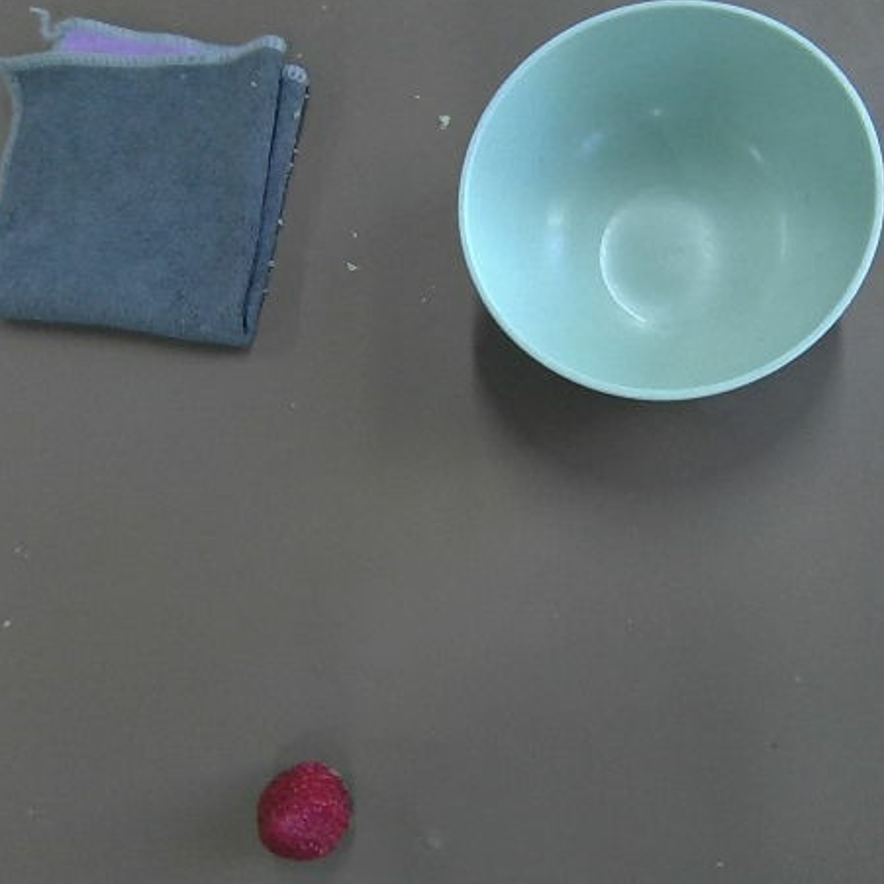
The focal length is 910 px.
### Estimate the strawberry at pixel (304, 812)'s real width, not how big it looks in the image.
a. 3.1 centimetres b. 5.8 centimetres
a.

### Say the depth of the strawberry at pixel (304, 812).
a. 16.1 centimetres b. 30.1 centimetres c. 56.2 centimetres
b.

